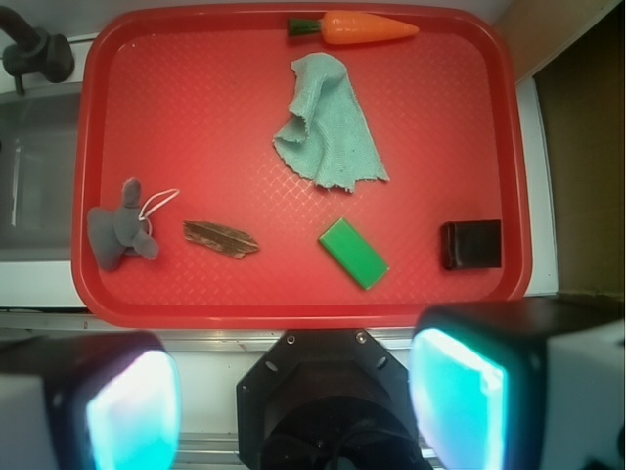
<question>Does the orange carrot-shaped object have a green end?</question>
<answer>Yes, one end of it is green.</answer>
<question>At what distance from the camera does the point at column 576, row 193 appear? Answer in cm.</question>
<answer>Roughly 27.0 cm.</answer>
<question>Give me the depth of the point at column 74, row 125. Answer in cm.</question>
<answer>Roughly 29.9 cm.</answer>
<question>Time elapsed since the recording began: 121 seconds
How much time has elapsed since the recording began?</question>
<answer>121 seconds.</answer>
<question>Assess if the point at column 474, row 57 is at a larger distance from the camera than the point at column 118, row 236. (Y/N)</question>
<answer>Y.</answer>
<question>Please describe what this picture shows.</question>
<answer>The picture shows a red tray, viewed from above a gripper, holding a teal cloth, a carrot-shaped object, a green block, a dark block, a brown feather-like object and a grey plush toy.</answer>
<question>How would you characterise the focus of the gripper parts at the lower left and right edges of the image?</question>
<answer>Blurred and out of focus.</answer>
